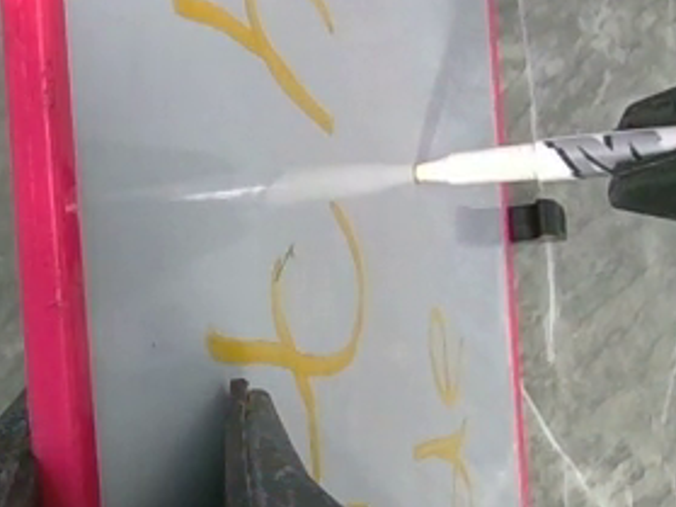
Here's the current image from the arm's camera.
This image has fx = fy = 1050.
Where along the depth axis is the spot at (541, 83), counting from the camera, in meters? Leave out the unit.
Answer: 0.425
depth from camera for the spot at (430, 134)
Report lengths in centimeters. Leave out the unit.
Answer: 28.4
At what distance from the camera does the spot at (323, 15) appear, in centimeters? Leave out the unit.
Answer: 20.2
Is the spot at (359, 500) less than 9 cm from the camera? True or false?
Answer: false
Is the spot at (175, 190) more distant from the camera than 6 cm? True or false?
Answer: true
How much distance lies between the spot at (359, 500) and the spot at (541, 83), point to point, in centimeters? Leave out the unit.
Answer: 25.9
